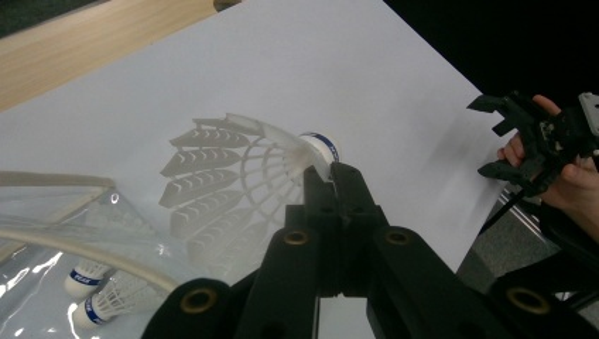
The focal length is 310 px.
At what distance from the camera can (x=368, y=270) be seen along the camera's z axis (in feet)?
0.262

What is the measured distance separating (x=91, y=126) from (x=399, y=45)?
48.2 cm

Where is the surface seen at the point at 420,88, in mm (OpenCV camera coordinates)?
(203, -137, 514)

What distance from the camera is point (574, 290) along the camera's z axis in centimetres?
56.9

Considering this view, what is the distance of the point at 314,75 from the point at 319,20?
11.4cm

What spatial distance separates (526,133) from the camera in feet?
1.298

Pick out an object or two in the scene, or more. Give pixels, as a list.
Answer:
- shuttlecock (233, 170)
- bag (50, 233)

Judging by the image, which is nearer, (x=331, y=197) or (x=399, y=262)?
(x=399, y=262)

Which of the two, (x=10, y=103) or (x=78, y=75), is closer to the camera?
(x=10, y=103)

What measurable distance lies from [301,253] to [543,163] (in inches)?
17.01

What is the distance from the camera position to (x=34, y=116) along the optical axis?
1.062ft

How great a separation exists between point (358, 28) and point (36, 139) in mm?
474

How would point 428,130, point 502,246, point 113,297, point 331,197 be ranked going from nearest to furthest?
point 331,197
point 113,297
point 428,130
point 502,246

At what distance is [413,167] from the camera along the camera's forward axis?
454mm

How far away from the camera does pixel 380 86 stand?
1.607ft

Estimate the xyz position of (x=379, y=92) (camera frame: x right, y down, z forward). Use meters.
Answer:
(0.126, -0.122, 0.484)

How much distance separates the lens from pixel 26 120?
320 millimetres

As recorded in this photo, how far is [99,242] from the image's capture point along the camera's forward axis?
0.941ft
